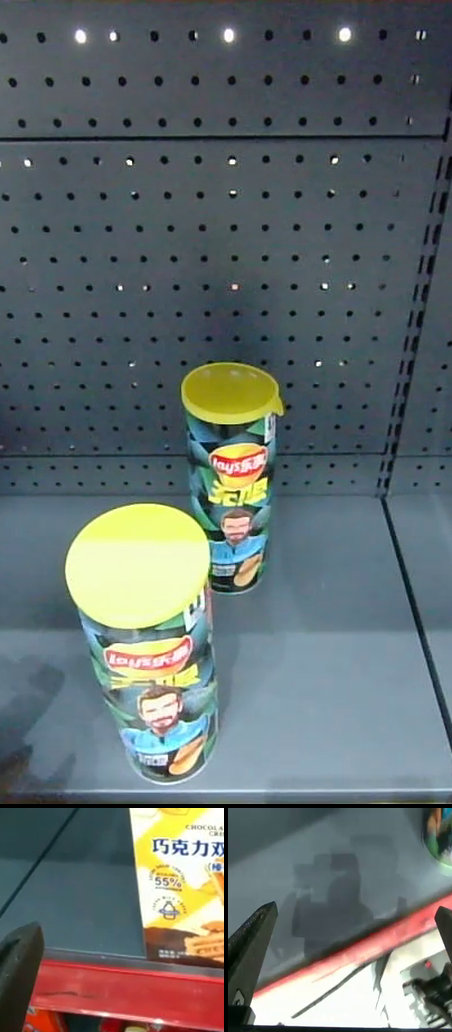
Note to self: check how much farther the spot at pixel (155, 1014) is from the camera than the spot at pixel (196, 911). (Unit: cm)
Around 4.9 cm deeper.
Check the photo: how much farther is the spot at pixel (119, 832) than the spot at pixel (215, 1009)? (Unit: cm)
By about 15.9 cm.
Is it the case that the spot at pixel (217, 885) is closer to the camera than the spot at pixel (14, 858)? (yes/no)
Yes
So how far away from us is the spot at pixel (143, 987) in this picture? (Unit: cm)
Its depth is about 27.3 cm.
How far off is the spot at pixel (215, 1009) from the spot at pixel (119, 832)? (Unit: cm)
Approximately 22.7 cm.
